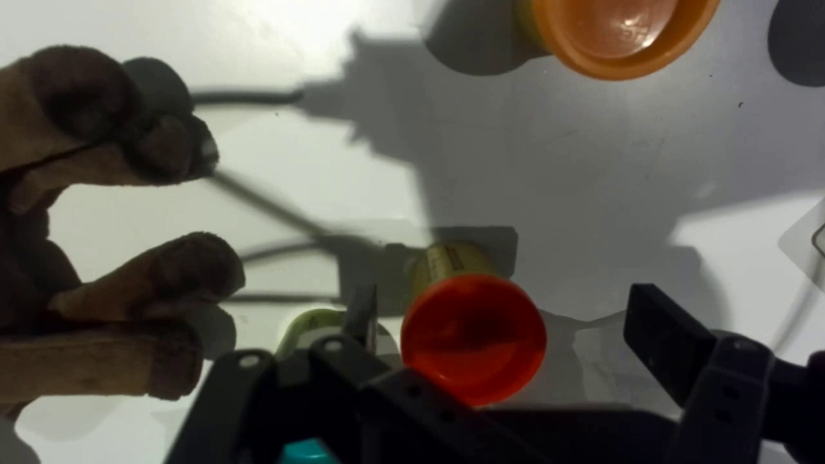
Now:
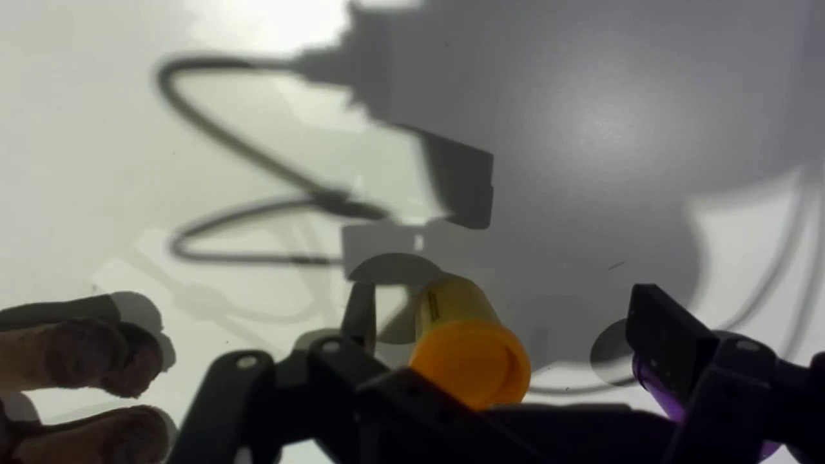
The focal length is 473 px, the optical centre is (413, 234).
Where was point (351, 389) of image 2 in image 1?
on the gripper
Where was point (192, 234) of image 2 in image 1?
out of view
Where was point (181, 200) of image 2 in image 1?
out of view
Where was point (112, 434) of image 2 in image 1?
[173, 259]
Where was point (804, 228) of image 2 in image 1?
out of view
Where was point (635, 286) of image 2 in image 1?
on the gripper
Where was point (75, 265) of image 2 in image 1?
[80, 26]
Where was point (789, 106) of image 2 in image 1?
out of view
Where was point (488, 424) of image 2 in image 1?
on the gripper
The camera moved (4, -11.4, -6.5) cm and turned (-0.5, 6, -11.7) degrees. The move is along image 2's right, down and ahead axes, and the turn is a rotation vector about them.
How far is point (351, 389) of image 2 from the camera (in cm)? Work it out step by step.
Same point in image 1: it moves with the camera, so can't triangulate
Depth by eye ≈ 9.6 cm
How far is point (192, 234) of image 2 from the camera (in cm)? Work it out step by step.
Same point in image 1: out of view, so can't triangulate
Depth by eye ≈ 21.8 cm
